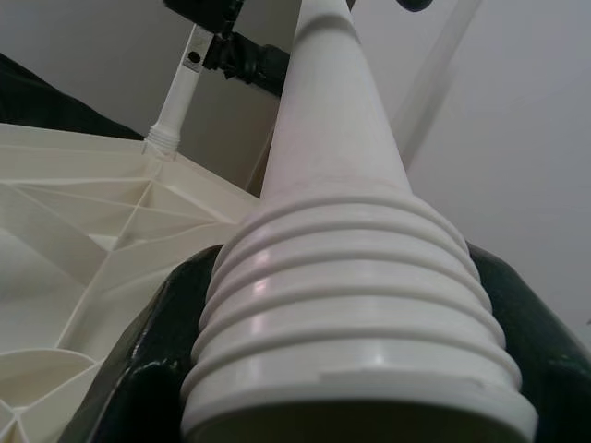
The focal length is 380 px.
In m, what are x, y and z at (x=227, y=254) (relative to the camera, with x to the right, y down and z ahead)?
(-0.012, 0.006, 0.067)

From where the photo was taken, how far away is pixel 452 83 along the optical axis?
21.80 inches

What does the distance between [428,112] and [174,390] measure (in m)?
0.585

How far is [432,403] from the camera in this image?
1.99 inches

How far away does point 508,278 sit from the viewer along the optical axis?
69 millimetres

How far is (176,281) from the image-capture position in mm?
70

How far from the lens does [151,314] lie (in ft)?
0.211

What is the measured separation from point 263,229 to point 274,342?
0.71 inches

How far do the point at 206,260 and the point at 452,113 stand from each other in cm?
56.6

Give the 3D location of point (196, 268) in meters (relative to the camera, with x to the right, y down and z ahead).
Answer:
(-0.019, 0.010, 0.073)

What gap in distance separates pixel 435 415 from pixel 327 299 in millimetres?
22

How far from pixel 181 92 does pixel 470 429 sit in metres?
0.635

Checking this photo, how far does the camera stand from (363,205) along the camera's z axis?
60 mm

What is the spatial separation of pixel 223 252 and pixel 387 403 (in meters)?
0.036

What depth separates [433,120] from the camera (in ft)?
1.859

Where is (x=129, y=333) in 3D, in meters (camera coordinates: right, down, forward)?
(-0.028, 0.019, 0.063)

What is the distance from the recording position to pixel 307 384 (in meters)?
0.052

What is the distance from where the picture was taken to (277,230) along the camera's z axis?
6.0cm
